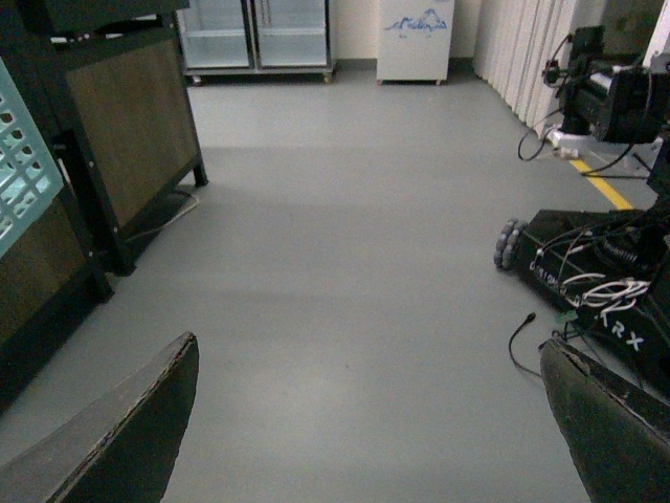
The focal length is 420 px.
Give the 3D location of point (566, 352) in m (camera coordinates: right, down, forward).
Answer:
(0.050, 0.021, 0.090)

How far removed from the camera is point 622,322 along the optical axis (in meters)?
0.82

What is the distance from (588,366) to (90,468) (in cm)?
9.2

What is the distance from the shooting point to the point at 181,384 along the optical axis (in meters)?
0.09

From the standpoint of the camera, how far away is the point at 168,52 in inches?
57.46

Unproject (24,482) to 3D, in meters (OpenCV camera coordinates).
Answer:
(-0.043, 0.032, 0.058)

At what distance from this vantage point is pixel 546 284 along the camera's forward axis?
3.234 ft

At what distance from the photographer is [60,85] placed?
0.96 metres

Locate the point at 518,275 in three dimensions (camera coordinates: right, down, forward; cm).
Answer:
(49.0, 4.9, 111.1)

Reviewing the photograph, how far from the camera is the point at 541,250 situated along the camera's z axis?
3.247 feet

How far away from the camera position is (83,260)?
106.7 cm

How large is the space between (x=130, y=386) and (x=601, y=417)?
9.0cm

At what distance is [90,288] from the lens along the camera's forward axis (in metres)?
1.12

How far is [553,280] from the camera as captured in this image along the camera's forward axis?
38.09 inches

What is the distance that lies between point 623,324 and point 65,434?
972 millimetres
